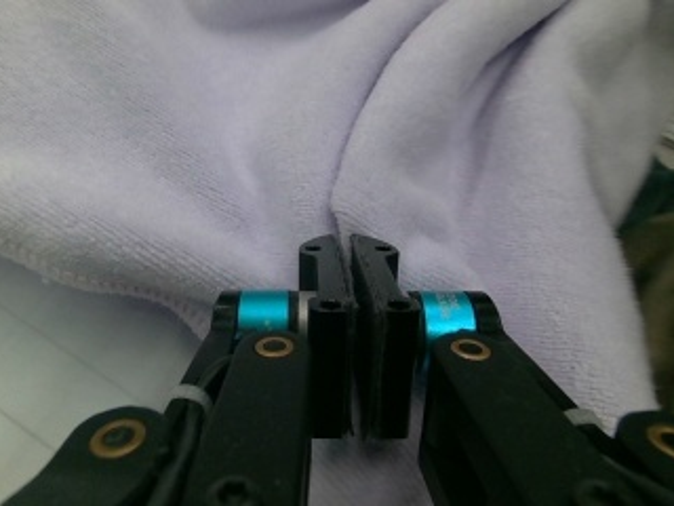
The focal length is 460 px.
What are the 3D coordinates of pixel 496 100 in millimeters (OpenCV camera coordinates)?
(54, -52, 161)

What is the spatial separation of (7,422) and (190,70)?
0.12 meters

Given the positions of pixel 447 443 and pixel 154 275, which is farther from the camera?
pixel 154 275

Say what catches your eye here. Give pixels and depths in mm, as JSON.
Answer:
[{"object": "towel", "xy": [169, 127], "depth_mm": 128}]

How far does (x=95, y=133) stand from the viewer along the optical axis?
114mm

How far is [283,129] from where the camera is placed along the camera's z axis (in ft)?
0.45

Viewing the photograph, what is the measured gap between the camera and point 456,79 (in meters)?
0.16

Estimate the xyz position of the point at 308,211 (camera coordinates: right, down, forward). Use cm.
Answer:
(-0.8, -1.0, 11.7)

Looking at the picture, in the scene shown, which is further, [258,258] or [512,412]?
[258,258]

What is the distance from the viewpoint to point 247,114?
0.486 feet

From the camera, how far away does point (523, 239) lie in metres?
0.12

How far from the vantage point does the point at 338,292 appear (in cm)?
8.4

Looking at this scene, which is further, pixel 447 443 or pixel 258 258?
pixel 258 258

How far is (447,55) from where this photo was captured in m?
0.15

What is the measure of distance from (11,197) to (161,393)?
5.9 cm

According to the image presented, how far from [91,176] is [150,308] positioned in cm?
4.1

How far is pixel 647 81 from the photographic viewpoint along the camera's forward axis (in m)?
0.18

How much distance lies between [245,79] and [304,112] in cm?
3.6
